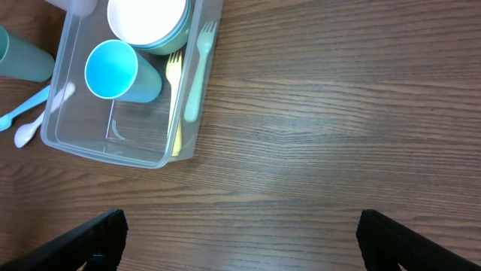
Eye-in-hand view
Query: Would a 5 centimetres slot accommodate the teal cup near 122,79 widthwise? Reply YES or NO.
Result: NO
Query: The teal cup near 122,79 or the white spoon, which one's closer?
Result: teal cup
